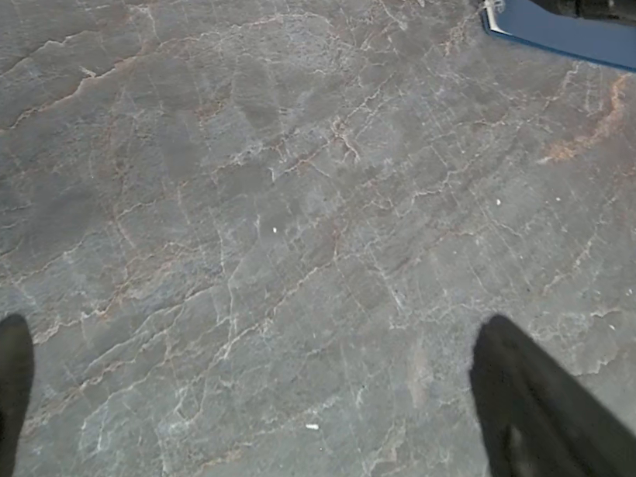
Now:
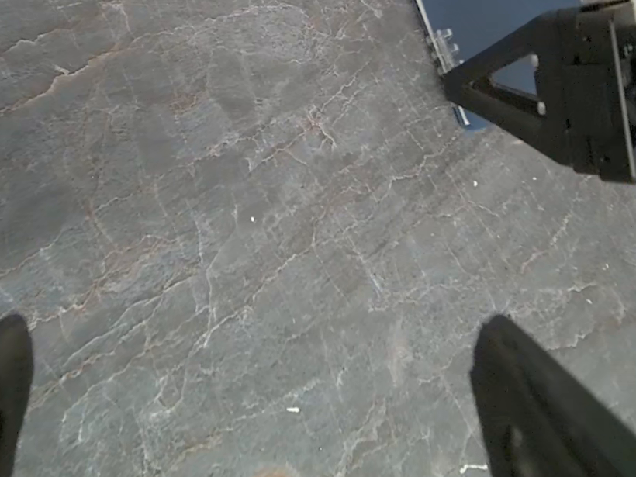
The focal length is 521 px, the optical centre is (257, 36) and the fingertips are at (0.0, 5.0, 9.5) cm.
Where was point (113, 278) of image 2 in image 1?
[135, 284]
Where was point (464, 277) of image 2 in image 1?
[486, 297]
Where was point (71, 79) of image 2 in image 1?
[98, 82]
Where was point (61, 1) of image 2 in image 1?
[89, 3]
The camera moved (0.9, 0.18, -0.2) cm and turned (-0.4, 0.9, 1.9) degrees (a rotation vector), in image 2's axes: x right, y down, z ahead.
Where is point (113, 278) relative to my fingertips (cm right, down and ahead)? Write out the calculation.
Match in image 1: (135, 284)
Lens distortion: small
With the camera's turn undone = (135, 284) rotated by (0.4, -0.9, -1.9) degrees = (135, 284)
Shift in x = 135 - 113 = 22 px
Pixels from centre = 135 - 257 = -122 px
Depth = (focal length * move right - pixels from centre * move ahead) / shift = (521 * 0.9 - (-122) * (-0.2)) / 22 = (468.9 - 24.4) / 22 = 444.5 / 22 = 20.2 cm
Right of the camera ≈ -5.6 cm
Down from the camera ≈ 8.7 cm
Offset = (right, down, depth) - fingertips = (-5.6, 8.7, 20.2) - (0.0, 5.0, 9.5) = (-5.6, 3.7, 10.7) cm
Between the fingers? no
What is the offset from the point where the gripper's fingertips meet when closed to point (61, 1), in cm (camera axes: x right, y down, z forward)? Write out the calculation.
Match in image 1: (89, 3)
Lens distortion: small
With the camera's turn undone = (89, 3) rotated by (0.4, -0.9, -1.9) degrees = (79, 5)
Shift in x = 79 - 61 = 18 px
Pixels from centre = 79 - 257 = -178 px
Depth = (focal length * move right - pixels from centre * move ahead) / shift = (521 * 0.9 - (-178) * (-0.2)) / 18 = (468.9 - 35.6) / 18 = 433.3 / 18 = 24.1 cm
Right of the camera = (x - centre x) * depth / focal length = (61 - 257) * 24.1 / 521 = -9.1 cm
Down from the camera = (y - centre y) * depth / focal length = (1 - 36) * 24.1 / 521 = -1.6 cm
Offset = (right, down, depth) - fingertips = (-9.1, -1.6, 24.1) - (0.0, 5.0, 9.5) = (-9.1, -6.6, 14.6) cm
Between the fingers? no
